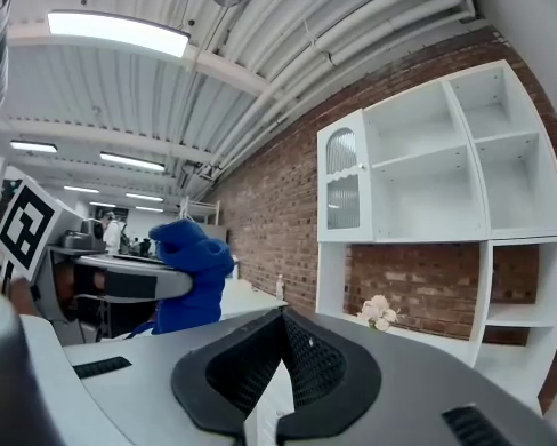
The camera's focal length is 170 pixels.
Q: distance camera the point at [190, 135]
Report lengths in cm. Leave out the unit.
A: 247.3
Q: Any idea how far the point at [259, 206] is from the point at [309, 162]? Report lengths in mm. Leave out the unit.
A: 832
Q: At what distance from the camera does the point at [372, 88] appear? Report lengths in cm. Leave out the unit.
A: 95.5
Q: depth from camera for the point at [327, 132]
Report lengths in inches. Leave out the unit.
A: 34.3
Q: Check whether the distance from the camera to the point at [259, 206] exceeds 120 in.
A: No.
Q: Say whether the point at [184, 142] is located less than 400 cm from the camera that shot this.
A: Yes.
